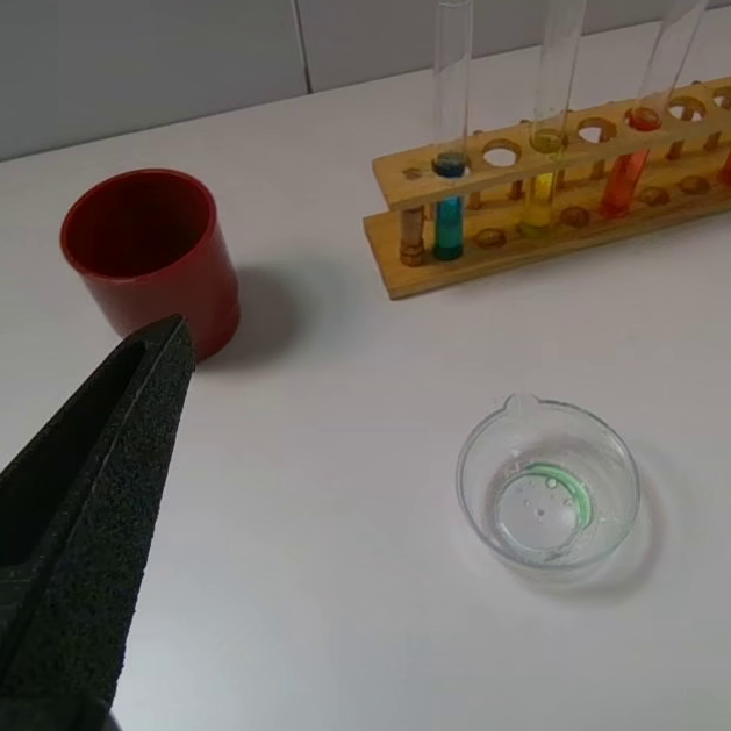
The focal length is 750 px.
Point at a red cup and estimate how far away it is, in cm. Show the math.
Location: (143, 238)
Endpoints: (107, 180), (221, 347)
Apparent size = sqrt((221 - 107)^2 + (347 - 180)^2) = 202 px
True size ≈ 11.1 cm
Depth = focal length * true size / apparent size = 750 * 11.1 / 202 = 41.2 cm
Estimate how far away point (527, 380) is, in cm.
44.0
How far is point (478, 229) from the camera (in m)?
0.489
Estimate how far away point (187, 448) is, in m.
0.420
